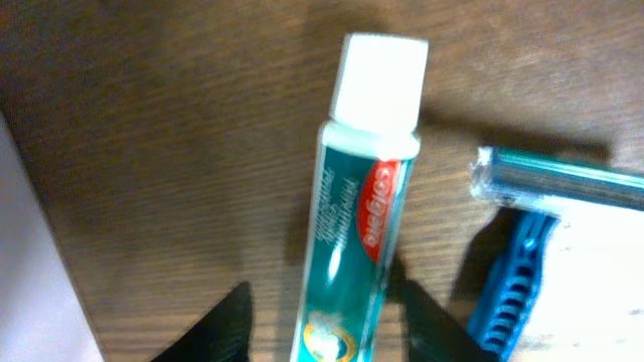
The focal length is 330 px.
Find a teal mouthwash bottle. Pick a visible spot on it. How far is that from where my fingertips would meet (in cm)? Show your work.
Where the fingertips would meet: pixel (318, 299), depth ≈ 9.5 cm
Teal mouthwash bottle: pixel (367, 140), depth ≈ 6.7 cm
Ahead = object depth − fingertip depth = 6.7 − 9.5 = -2.8 cm
Right of the fingertips ≈ 1.0 cm
Down from the fingertips ≈ -4.3 cm
Distance = √(ahead² + right² + down²) = √((-2.8)² + 1.0² + (-4.3)²) = 5.2 cm
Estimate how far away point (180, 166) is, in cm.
10.2
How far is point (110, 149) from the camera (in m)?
0.105
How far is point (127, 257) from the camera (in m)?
0.118
